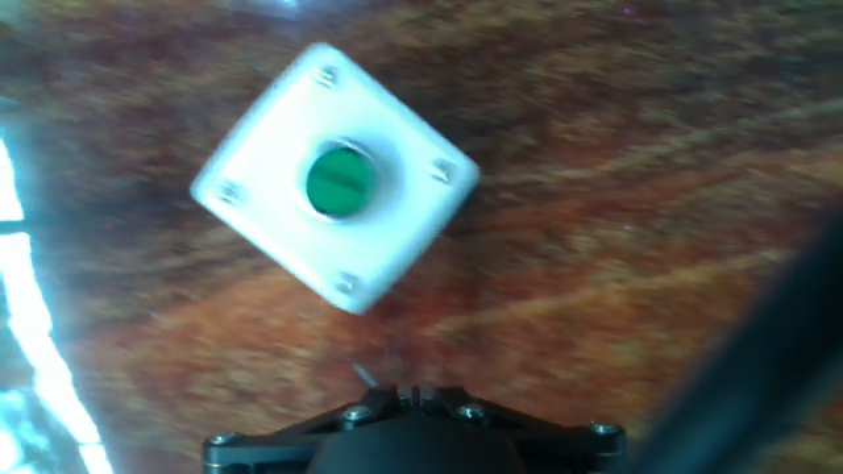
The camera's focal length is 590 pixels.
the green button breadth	2.1cm.
